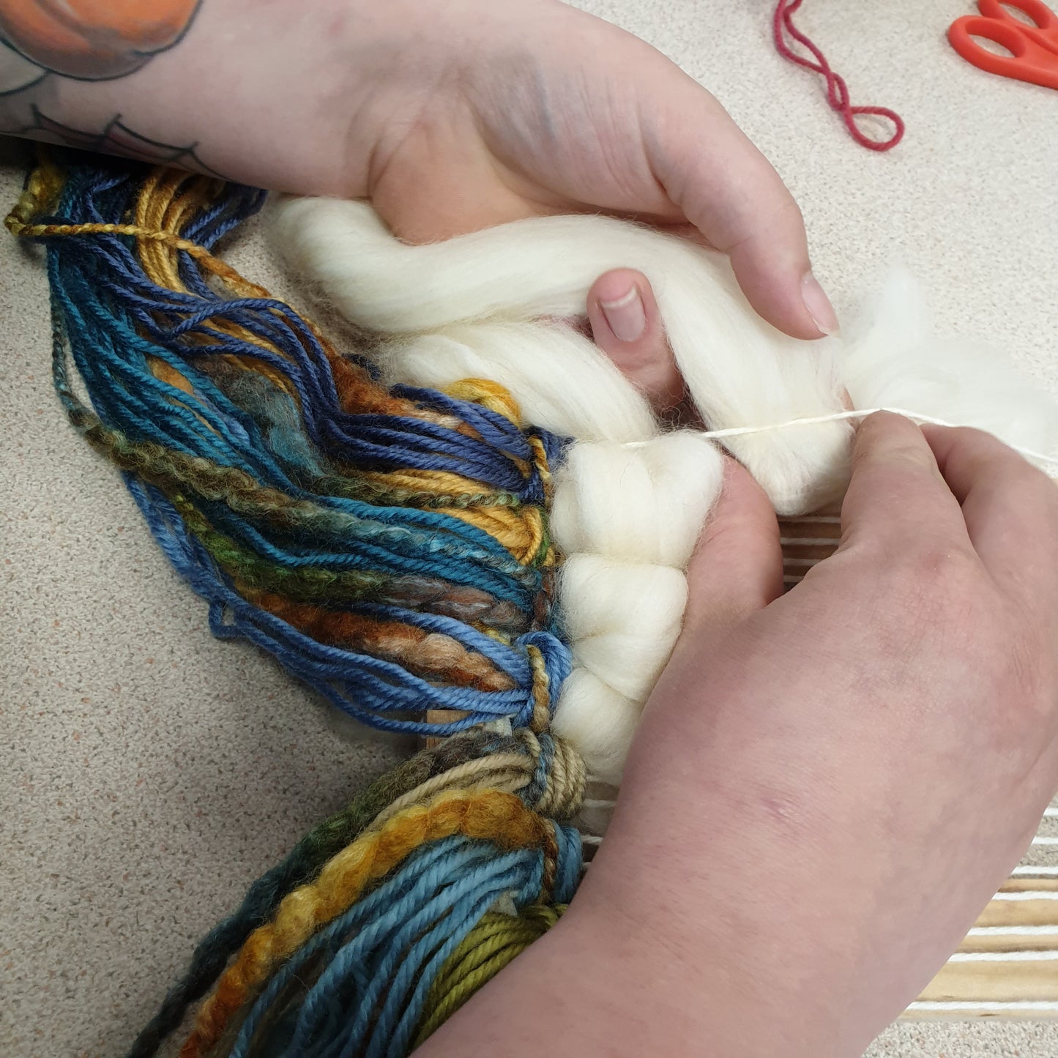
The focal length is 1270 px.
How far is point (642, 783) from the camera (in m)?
0.23
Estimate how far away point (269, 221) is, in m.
0.33
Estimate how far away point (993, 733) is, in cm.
23.1
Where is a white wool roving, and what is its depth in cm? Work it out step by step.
Location: (559, 288)
Edge pixels: (275, 220), (851, 427)
Size in pixels = sqrt((851 - 275)**2 + (427 - 220)**2) = 612 px
Real size ~ 14.0 cm
Depth = focal length * real size / size in pixels = 1270 * 14.0 / 612 = 29.1 cm
